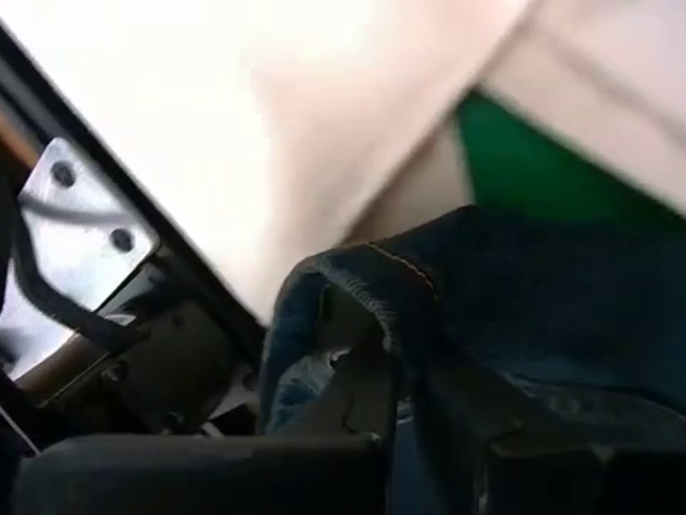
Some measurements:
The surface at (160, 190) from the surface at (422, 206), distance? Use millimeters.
87
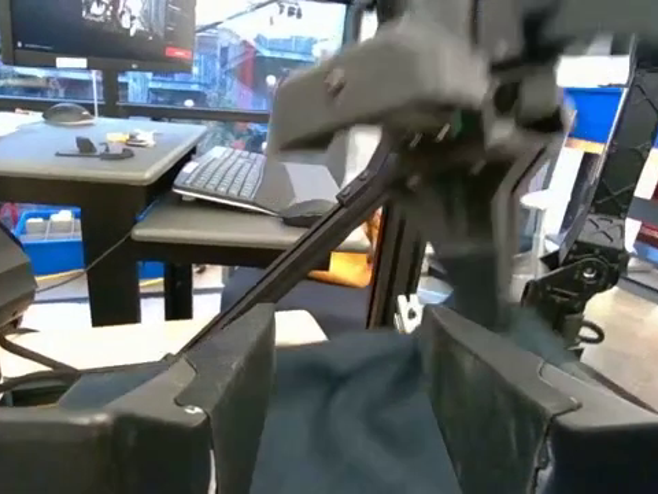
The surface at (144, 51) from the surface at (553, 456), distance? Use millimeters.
941
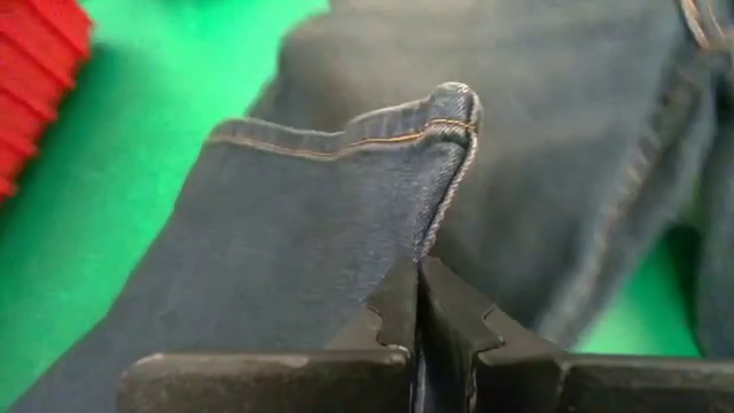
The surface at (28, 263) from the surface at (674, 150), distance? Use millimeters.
397
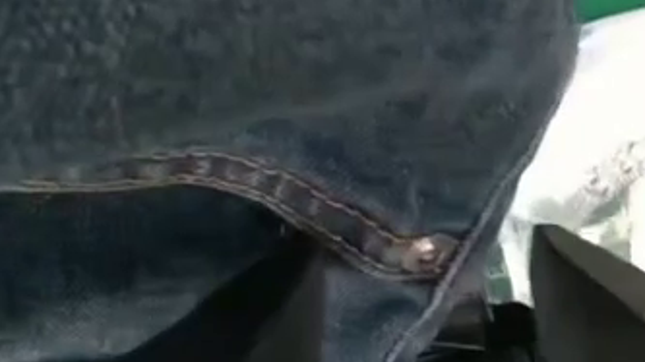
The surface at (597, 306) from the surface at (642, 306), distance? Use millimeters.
9
